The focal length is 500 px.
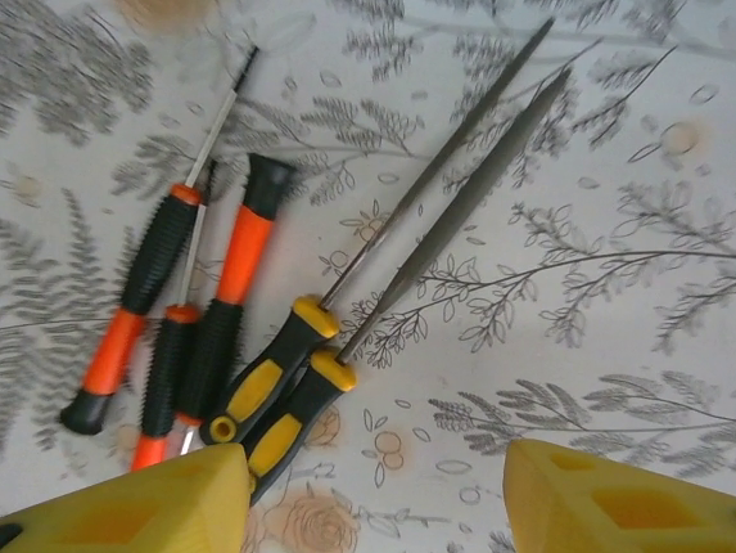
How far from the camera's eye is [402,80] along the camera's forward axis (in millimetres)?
157

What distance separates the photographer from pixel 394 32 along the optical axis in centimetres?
15.6

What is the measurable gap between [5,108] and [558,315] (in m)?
0.207

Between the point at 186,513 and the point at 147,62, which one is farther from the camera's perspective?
the point at 147,62

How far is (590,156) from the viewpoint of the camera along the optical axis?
0.150 meters

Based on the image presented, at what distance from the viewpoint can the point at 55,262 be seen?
0.185 metres

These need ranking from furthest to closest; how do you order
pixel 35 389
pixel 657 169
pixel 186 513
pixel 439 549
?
pixel 35 389, pixel 439 549, pixel 657 169, pixel 186 513

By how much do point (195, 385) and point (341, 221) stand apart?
7.3 centimetres

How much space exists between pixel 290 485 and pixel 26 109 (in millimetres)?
166

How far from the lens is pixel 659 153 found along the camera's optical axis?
0.481 ft

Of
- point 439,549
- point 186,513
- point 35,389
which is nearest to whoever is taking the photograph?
point 186,513

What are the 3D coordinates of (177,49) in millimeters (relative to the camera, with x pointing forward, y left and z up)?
(169, 64, 77)

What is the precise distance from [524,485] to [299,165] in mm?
119

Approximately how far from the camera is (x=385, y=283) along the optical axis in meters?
0.164

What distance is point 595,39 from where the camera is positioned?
0.482 feet

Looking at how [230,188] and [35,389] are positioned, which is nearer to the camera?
[230,188]

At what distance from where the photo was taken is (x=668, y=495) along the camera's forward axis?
0.226ft

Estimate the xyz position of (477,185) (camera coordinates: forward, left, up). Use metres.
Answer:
(0.154, -0.034, 0.028)

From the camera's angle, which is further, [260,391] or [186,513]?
[260,391]

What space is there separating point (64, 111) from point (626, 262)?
19.7cm

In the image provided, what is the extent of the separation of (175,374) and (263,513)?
0.196ft

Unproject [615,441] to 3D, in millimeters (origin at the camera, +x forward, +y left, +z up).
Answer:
(156, -78, -52)

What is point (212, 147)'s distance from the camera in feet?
0.555
